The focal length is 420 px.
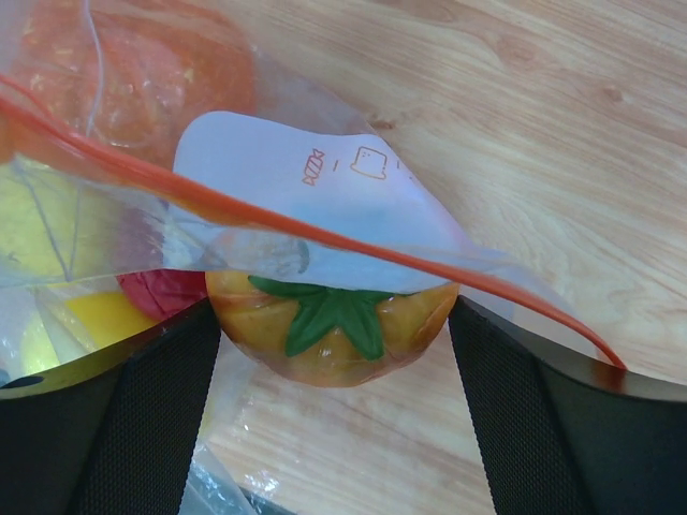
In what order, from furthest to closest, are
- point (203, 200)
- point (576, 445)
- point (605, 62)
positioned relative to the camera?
point (605, 62), point (203, 200), point (576, 445)

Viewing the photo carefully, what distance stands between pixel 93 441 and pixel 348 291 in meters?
0.066

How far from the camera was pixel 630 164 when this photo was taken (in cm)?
19.2

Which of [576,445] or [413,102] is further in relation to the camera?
[413,102]

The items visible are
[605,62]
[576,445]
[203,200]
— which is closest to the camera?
[576,445]

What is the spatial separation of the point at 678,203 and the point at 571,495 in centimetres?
17.8

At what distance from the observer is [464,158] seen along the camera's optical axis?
0.200 m

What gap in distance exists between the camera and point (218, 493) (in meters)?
0.224

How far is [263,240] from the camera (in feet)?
0.336

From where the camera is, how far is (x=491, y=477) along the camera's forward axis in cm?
11.2

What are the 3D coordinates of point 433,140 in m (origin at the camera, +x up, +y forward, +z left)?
(0.056, 0.200, -0.046)

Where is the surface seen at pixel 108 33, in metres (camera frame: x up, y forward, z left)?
(0.111, 0.205, 0.115)

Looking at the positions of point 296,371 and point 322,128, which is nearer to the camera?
point 296,371

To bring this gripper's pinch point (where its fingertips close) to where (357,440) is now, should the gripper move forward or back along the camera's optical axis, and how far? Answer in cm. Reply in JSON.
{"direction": "forward", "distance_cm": 6.5}

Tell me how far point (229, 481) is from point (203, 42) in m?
0.229

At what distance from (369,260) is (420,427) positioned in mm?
142

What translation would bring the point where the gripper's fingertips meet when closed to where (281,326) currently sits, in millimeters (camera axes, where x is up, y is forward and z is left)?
(1, -34, 15)

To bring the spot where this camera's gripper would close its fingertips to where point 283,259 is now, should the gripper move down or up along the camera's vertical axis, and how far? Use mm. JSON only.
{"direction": "up", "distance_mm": 19}

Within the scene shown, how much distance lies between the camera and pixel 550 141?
7.69 inches

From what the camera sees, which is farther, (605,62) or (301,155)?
(605,62)

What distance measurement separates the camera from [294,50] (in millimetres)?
204

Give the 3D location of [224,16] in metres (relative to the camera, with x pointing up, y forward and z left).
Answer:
(0.120, 0.206, 0.057)

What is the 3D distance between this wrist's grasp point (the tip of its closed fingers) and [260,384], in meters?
0.092

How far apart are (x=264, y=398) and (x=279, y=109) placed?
5.84 inches

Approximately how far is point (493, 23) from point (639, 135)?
86mm

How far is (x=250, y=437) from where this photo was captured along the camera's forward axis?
0.722 feet

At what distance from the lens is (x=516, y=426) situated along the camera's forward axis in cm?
9.6
